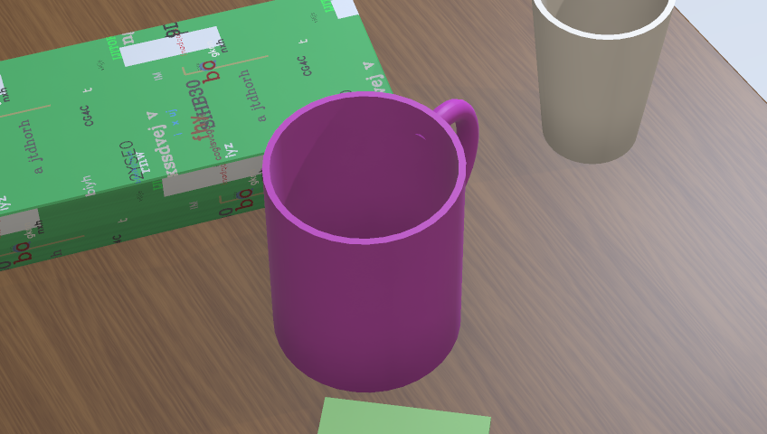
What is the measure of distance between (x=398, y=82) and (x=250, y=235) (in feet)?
0.388

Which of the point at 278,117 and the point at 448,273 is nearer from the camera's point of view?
the point at 448,273

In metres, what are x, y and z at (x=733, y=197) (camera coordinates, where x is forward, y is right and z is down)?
(1.014, 0.163, -0.009)

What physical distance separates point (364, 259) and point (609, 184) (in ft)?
0.615

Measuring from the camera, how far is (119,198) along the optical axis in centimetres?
97.5

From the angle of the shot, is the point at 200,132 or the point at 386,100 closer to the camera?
the point at 386,100

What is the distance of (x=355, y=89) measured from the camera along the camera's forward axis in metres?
1.008

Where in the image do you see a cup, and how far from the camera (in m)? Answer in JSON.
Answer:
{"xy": [596, 71], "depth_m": 0.969}

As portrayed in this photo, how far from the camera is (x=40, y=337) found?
3.163ft

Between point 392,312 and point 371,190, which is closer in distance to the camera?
point 392,312

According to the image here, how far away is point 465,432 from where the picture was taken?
3.033 ft

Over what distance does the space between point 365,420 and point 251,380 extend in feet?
0.184

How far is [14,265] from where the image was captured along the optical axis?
98.7 cm

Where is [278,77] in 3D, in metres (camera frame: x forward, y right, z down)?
(1.013, -0.049, -0.065)

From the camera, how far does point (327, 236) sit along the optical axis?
2.850ft

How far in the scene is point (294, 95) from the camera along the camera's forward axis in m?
1.005

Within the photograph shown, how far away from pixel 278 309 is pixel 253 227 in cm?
7.6

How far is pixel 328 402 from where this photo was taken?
3.067 ft
